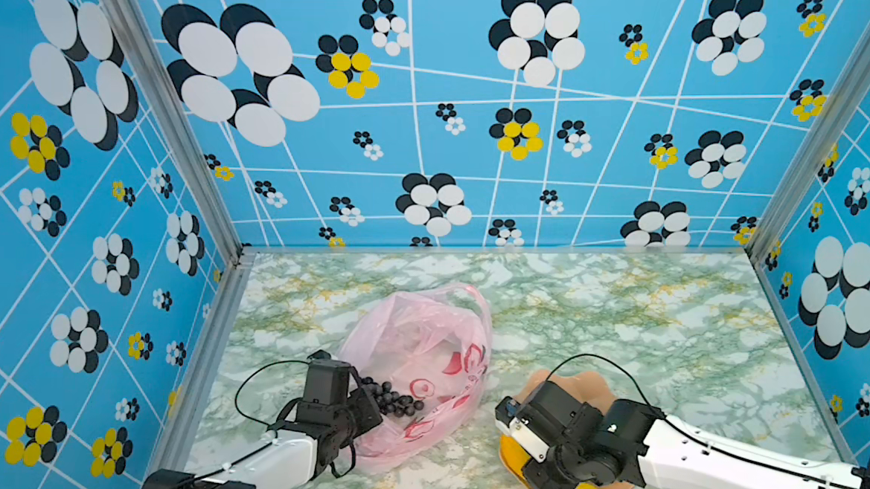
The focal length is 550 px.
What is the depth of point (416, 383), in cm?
99.4
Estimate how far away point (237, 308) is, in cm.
113.3
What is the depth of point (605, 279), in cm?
117.7
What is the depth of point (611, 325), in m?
1.100
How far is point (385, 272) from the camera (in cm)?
119.0
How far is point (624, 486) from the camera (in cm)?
84.3
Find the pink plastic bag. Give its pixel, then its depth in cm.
(432, 344), 105.1 cm
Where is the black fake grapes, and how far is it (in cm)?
(390, 402), 95.1 cm
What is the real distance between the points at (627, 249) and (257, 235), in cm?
84.3
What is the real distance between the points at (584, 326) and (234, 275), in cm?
77.6
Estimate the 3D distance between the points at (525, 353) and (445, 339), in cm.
15.6
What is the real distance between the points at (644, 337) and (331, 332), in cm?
61.9
